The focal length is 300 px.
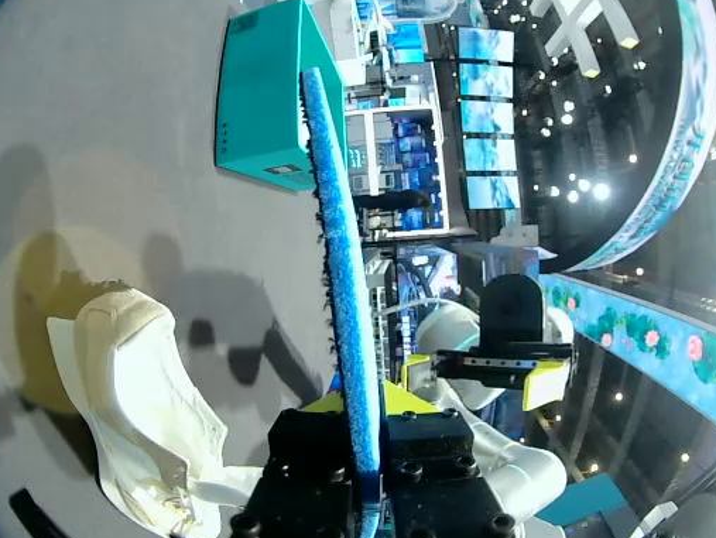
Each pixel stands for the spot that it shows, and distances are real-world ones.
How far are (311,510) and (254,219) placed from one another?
0.537 metres

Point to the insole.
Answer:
[342, 291]

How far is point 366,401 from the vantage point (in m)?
0.066

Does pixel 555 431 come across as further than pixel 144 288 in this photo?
Yes

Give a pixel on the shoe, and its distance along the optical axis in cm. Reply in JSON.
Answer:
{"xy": [140, 387], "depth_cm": 17.0}

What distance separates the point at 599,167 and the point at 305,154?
539.6 centimetres

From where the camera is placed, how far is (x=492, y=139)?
5598 mm

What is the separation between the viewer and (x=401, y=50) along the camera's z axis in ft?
17.578

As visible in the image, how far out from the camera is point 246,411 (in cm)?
42.7

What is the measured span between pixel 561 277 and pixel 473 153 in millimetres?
3175

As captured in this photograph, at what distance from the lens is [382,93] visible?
18.413 ft

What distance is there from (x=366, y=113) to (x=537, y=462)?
638.4 cm

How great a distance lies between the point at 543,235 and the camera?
528.3 centimetres

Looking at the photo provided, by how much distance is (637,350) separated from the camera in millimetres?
2557

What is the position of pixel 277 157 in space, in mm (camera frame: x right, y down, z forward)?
(-121, -164, 409)

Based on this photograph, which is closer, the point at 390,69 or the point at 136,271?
the point at 136,271

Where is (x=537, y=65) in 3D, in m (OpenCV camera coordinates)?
(3.759, -4.511, 4.505)

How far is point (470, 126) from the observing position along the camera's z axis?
5643 millimetres

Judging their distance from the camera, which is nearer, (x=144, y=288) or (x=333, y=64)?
(x=144, y=288)
